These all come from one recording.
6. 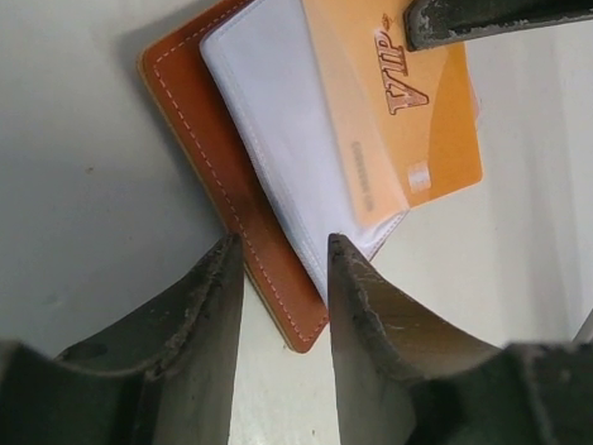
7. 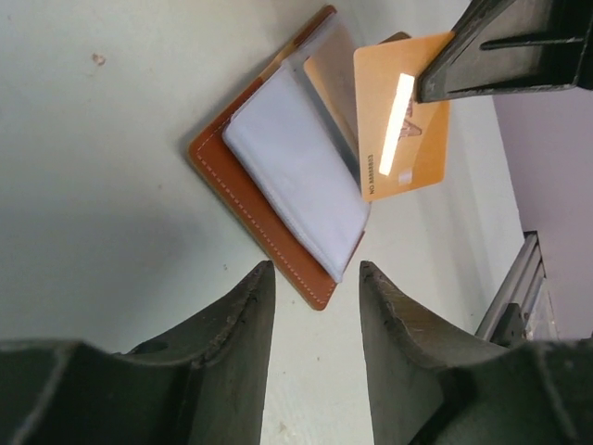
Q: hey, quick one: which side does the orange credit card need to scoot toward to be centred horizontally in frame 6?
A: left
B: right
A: A
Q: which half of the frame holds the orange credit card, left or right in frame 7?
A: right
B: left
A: A
